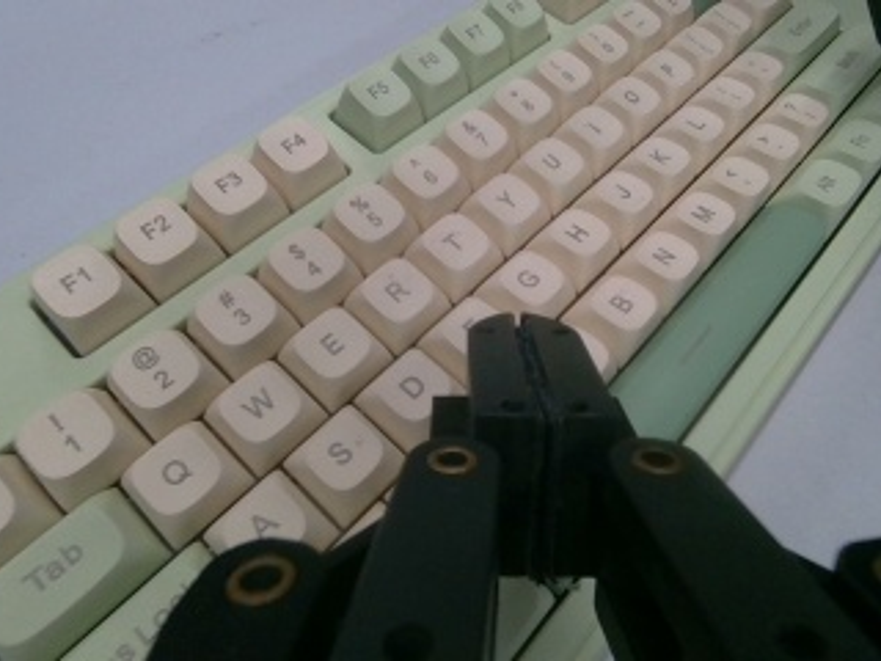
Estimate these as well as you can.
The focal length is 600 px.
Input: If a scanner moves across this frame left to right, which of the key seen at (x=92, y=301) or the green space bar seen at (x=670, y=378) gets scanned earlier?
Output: the key
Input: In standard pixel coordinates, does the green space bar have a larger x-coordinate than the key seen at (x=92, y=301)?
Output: yes
